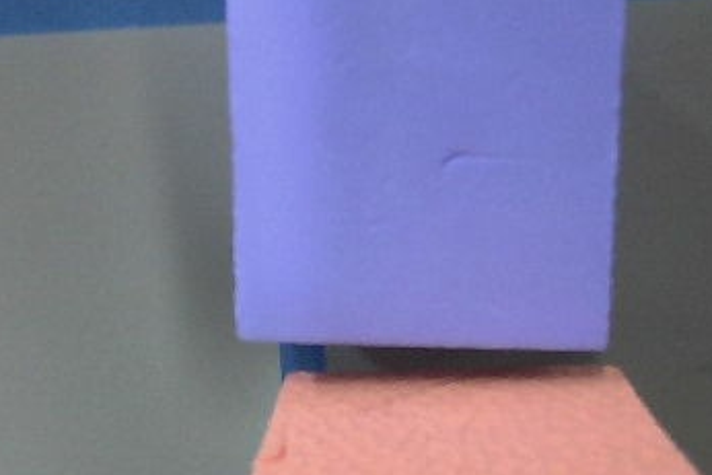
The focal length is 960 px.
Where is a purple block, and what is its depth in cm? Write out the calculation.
Location: (424, 105)
Edge pixels: (235, 151), (616, 156)
Apparent span = √((616 − 235)² + (156 − 151)²) = 381 px
True span ≈ 5.8 cm
Depth = focal length × true span ÷ apparent span = 960 × 5.8 ÷ 381 = 14.6 cm
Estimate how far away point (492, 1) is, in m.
0.142
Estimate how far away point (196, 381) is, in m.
0.220
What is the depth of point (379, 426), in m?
0.139
